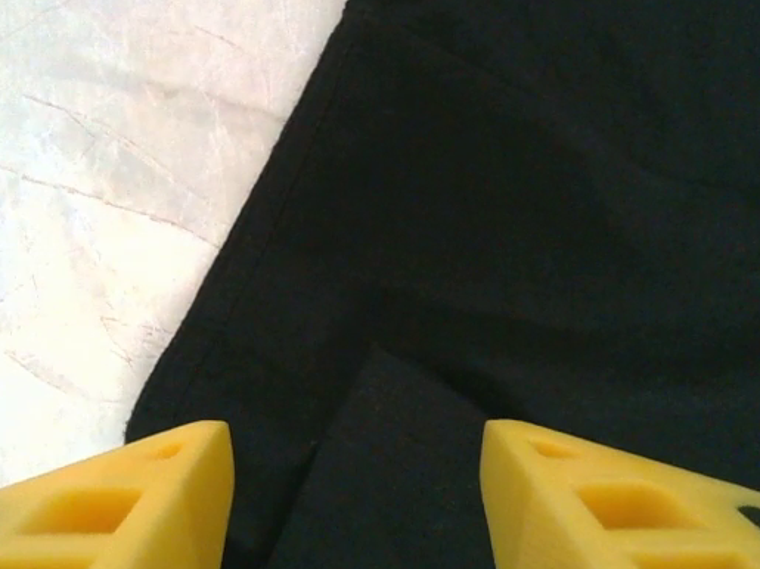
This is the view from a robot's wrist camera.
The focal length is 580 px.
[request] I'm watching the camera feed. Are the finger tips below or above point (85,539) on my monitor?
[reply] above
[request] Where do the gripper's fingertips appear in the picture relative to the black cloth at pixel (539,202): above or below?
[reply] below
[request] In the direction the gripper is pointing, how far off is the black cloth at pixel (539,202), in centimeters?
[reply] 6.3 cm
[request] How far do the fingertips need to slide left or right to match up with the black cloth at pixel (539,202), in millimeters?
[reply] right 46 mm
